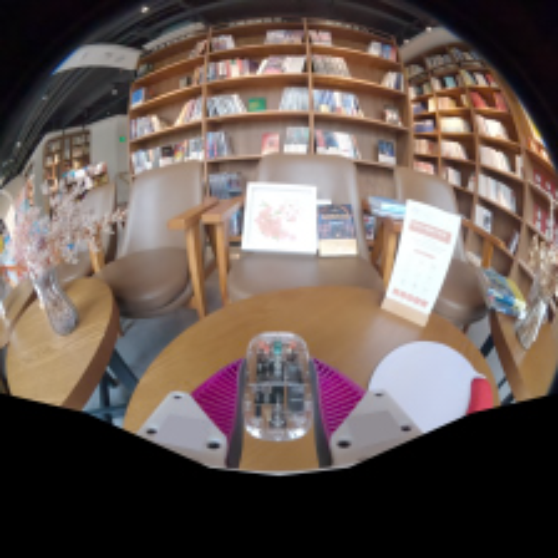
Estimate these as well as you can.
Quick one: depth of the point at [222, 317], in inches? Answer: 15.5in.
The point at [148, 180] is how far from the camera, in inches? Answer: 35.4in.
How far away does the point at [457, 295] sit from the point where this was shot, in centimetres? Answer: 60.2cm.
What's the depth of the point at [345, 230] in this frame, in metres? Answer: 0.852m.
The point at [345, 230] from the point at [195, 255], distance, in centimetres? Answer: 58.9cm.
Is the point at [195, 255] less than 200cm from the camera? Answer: Yep.
